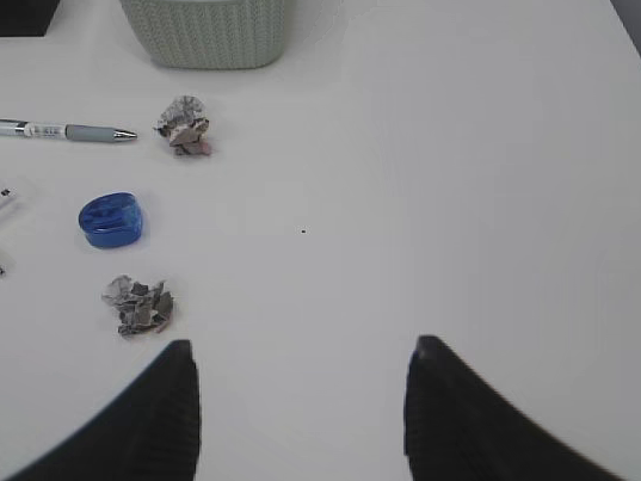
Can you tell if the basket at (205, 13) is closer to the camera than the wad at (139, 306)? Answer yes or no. no
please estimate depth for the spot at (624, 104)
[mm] I'd estimate 503 mm.
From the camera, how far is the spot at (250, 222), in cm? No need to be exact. Roughly 42 cm from the viewpoint.
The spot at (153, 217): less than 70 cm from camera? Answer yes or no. yes
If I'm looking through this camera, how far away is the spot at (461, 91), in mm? That's 513 mm.
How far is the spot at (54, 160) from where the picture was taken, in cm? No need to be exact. 46 cm, roughly.
